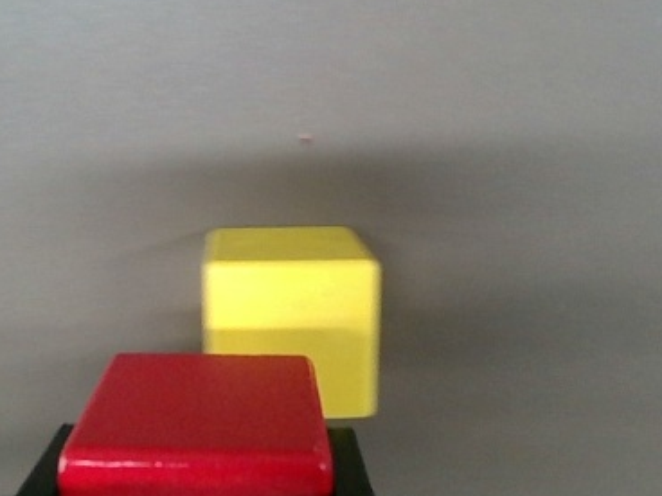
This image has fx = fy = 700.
What is the depth value of point (x=71, y=290)?
(a) 24.2 cm
(b) 11.8 cm
Answer: a
Has the yellow block located at (x=292, y=310) got more than 10 cm of space between it and the camera?
(a) No
(b) Yes
Answer: b
Please determine whether the red block located at (x=193, y=491) is closer to the camera than point (x=659, y=306).
(a) No
(b) Yes
Answer: b
